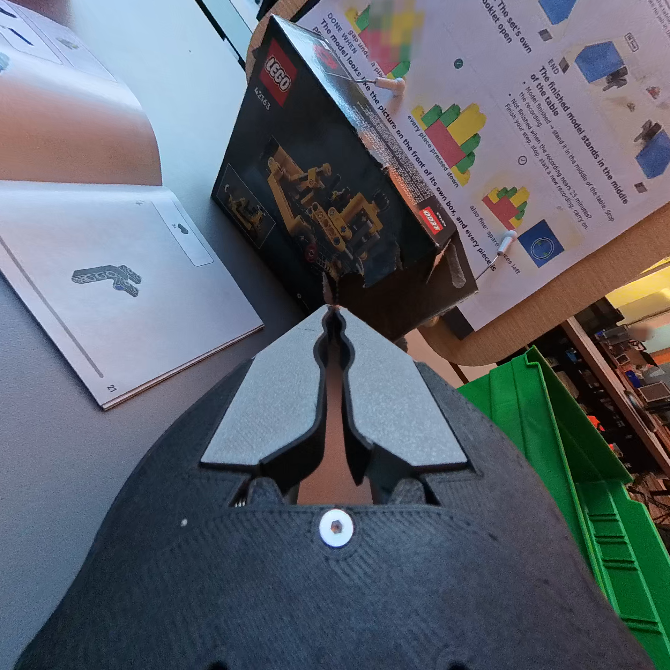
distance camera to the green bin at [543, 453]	202 millimetres
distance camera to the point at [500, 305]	240 millimetres
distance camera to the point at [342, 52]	218 millimetres
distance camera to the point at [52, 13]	203 millimetres
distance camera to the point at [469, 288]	170 millimetres
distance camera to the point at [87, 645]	38 millimetres
